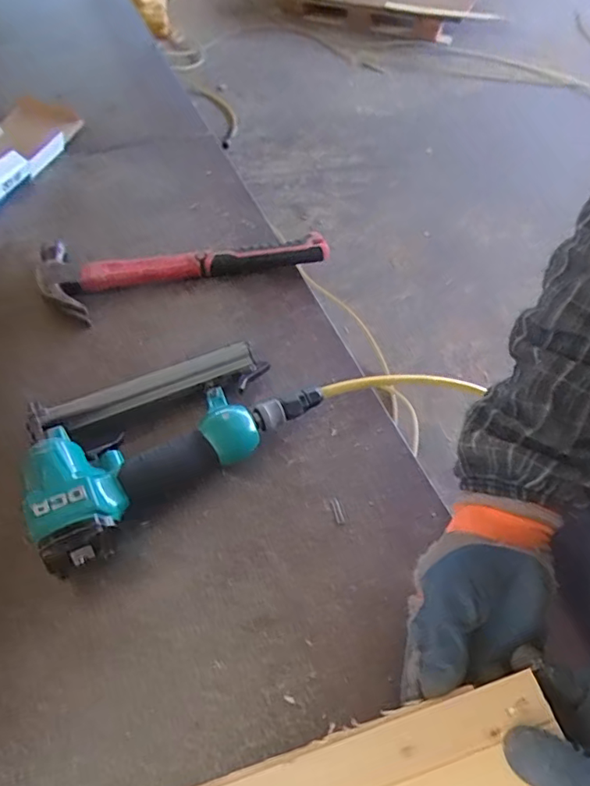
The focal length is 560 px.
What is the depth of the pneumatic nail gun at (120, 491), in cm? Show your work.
Edge pixels: (53, 575), (318, 390)
Real span across the view: about 29.1 cm
Span in the image = sqrt((318 - 53)^2 + (575 - 390)^2) = 323 px
Distance = focal length * real span / span in the image = 560 * 29.1 / 323 = 50.5 cm
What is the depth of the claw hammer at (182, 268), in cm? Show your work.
Edge pixels: (37, 266), (328, 257)
Real span across the view: about 34.2 cm
Span in the image = sqrt((328 - 37)^2 + (266 - 257)^2) = 291 px
Distance = focal length * real span / span in the image = 560 * 34.2 / 291 = 65.8 cm
